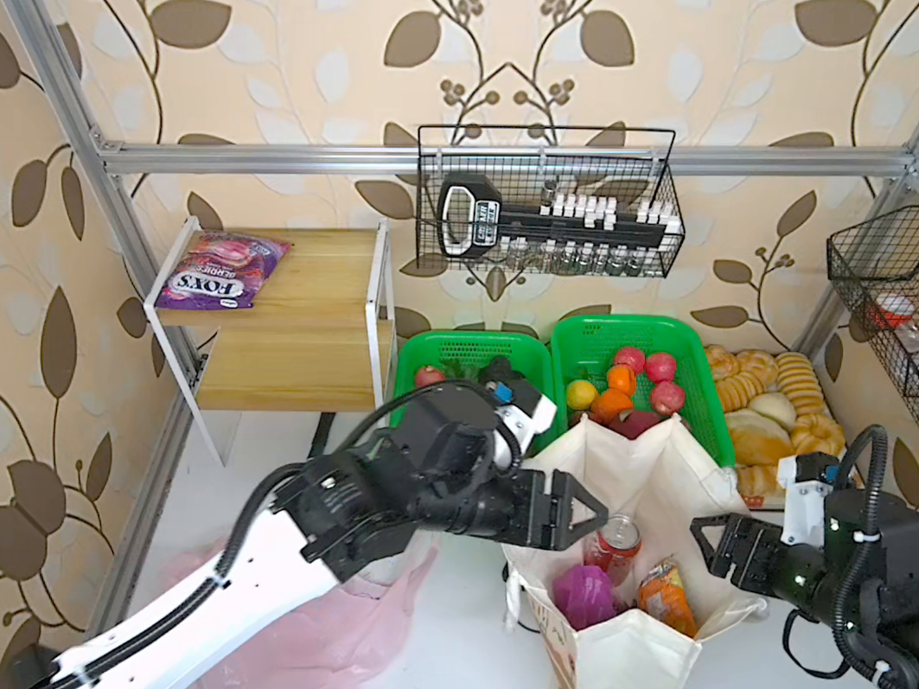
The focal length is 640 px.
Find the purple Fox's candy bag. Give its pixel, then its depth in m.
(220, 270), 0.851 m
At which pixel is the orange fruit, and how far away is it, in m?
(622, 378), 1.138 m
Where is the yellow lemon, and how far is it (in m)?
(582, 393), 1.125 m
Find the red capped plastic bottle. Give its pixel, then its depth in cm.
(892, 310), 81.8 cm
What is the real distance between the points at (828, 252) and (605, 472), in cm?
44.5
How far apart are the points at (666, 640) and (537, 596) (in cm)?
13.0
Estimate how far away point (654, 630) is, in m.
0.615
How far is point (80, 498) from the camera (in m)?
0.933
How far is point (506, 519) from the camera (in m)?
0.543
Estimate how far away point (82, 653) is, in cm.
41.8
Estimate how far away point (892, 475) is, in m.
1.008
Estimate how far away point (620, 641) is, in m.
0.653
